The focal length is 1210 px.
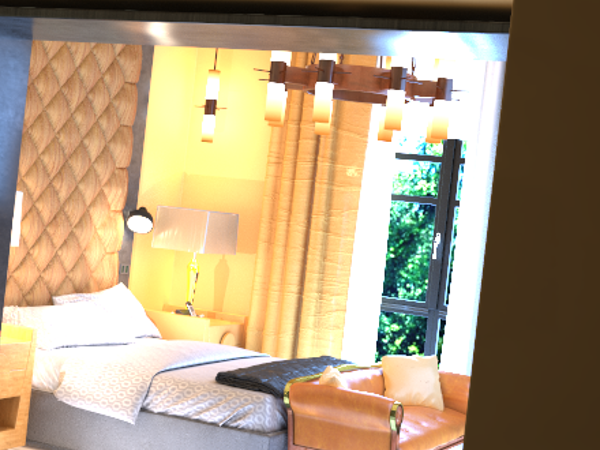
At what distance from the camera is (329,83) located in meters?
6.13

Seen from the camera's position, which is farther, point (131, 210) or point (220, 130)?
point (220, 130)

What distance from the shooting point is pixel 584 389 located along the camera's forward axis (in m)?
3.19

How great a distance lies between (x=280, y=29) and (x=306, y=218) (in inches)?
171

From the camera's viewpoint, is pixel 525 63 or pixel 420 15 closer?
pixel 525 63

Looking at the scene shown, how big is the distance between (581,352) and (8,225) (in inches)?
116

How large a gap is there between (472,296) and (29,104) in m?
3.14

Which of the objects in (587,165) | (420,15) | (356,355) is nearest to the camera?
(587,165)

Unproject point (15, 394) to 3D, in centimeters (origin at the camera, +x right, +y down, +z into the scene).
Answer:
(-152, 91, 639)

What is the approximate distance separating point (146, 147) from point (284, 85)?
2465 millimetres

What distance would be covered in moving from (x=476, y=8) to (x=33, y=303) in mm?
4318

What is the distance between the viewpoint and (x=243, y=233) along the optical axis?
897cm

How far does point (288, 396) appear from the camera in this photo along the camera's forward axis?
621 centimetres

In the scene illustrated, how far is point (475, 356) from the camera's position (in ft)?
10.9

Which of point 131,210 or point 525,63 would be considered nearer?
point 525,63

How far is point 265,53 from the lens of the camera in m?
8.95

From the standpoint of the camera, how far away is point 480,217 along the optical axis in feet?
26.5

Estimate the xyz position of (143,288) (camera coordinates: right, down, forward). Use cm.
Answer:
(-115, 47, 884)

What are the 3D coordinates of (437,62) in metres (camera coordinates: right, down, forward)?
(0.76, -0.90, 6.75)

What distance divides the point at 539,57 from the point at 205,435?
355cm

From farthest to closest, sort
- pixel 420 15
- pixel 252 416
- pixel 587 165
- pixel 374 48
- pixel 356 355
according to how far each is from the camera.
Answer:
pixel 356 355 > pixel 252 416 > pixel 374 48 > pixel 420 15 > pixel 587 165

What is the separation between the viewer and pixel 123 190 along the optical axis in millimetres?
8236

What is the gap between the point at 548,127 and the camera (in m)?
3.25
